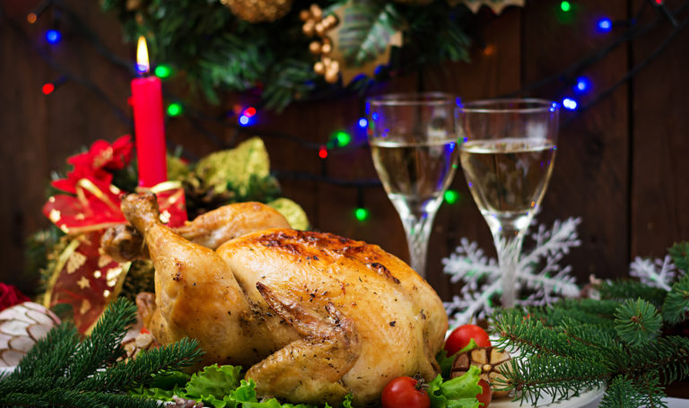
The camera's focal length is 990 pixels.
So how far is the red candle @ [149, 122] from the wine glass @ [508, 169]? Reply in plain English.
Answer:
The wine glass @ [508, 169] lies at a distance from the red candle @ [149, 122] of about 0.276 metres.
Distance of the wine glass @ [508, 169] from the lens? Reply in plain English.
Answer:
Measured from the camera, the wine glass @ [508, 169] is 0.708 metres away.
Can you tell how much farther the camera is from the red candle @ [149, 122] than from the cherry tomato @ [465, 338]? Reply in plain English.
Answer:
The additional distance from the camera to the red candle @ [149, 122], beyond the cherry tomato @ [465, 338], is 0.103 metres.
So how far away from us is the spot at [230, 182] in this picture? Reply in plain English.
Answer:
The image puts the spot at [230, 182] at a depth of 0.907 metres.
